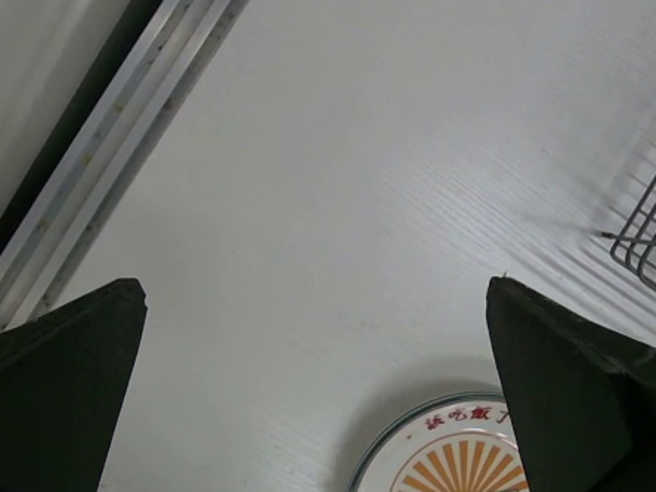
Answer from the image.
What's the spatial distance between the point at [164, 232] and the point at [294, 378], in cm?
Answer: Roughly 14.6 centimetres in a straight line.
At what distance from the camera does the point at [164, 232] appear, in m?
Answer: Approximately 0.421 metres.
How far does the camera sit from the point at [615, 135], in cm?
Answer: 44.6 centimetres from the camera.
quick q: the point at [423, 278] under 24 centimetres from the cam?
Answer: no
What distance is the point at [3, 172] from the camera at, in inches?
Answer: Estimated at 16.6 inches.
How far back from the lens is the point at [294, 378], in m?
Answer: 0.440 metres or so.
